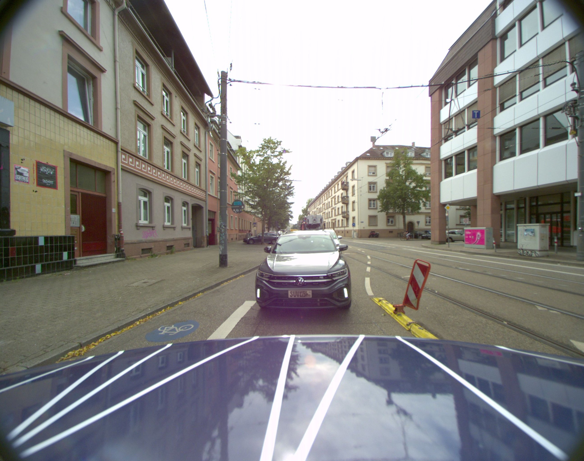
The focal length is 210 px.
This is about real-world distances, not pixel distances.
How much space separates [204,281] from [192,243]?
402 inches

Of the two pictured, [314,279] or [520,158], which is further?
[520,158]

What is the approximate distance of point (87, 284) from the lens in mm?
5851

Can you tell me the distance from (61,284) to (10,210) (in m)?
2.24

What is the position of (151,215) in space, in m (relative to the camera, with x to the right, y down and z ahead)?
(-7.57, -0.93, 10.93)

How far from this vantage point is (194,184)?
16.1 metres

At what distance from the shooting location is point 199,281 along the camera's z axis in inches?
263

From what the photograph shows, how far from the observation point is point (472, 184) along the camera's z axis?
15.9 m

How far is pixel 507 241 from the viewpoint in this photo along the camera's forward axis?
18.1 metres

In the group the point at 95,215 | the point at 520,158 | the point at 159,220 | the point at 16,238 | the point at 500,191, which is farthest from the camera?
the point at 500,191

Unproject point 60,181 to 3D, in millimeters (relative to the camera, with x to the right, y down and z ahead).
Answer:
(-7409, -1618, 6534)

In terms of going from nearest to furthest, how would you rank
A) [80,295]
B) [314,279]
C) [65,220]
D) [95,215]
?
[314,279], [80,295], [65,220], [95,215]

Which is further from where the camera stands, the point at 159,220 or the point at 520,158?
the point at 520,158

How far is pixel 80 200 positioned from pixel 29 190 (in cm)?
168

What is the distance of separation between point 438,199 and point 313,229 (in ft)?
40.6

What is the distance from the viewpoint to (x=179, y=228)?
13951 mm

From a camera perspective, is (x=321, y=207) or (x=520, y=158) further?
(x=321, y=207)

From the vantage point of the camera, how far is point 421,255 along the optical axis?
1293 centimetres

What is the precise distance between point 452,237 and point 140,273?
28913mm

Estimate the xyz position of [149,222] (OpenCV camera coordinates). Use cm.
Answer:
(-762, -55, 1088)

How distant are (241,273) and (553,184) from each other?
16926mm

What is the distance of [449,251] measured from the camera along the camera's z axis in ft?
49.8

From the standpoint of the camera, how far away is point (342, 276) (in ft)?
11.8
